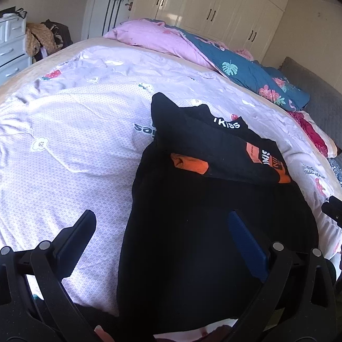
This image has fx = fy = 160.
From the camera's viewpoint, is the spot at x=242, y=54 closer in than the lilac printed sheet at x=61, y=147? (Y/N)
N

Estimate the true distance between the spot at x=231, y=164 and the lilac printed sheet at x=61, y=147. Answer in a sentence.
The distance from the spot at x=231, y=164 to the lilac printed sheet at x=61, y=147 is 11.5 inches.

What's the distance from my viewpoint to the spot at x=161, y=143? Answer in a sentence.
The spot at x=161, y=143 has a depth from the camera of 9.9 inches.

